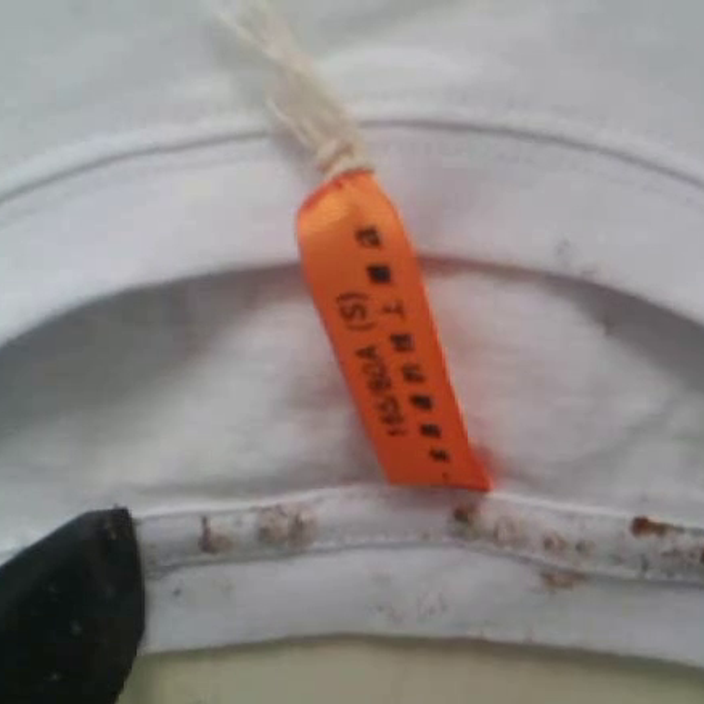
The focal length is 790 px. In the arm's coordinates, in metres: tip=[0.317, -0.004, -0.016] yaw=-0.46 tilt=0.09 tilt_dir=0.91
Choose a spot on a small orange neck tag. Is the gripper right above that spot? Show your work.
Small orange neck tag: pixel (362, 269)
Going straight down, the gripper lands at: (449, 549)
Error right in the picture ≈ -0.012 m
Error up in the picture ≈ 0.045 m
Picture right, in the arm's axes = (cos(yaw), sin(yaw)) = (cos(-0.46), sin(-0.46)) = (0.896, -0.444)
Picture up, in the arm's axes = (-sin(yaw), cos(yaw)) = (0.444, 0.896)
Move = error right × picture right + error up × picture up = -0.012 × (0.896, -0.444) + 0.045 × (0.444, 0.896) = (0.009, 0.046) m
New position = tip + move = (0.317, -0.004) + (0.009, 0.046) = (0.326, 0.042) m
Length of the move = √(0.009² + 0.046²) = 0.047 m
Lined up (within 0.02 m)? 0.047 ≥ 0.02, so no
